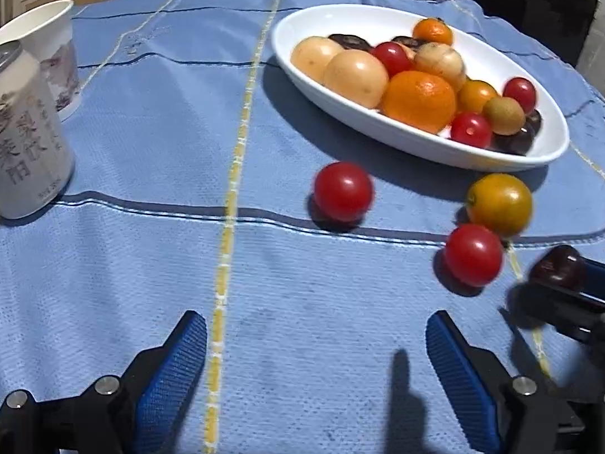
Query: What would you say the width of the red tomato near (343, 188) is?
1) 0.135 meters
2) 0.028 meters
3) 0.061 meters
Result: 2
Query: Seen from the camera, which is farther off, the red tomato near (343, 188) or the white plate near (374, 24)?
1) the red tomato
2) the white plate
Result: 2
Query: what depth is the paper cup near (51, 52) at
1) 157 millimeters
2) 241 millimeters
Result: 1
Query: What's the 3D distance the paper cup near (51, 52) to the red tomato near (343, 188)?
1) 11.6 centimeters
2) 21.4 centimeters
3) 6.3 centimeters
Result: 2
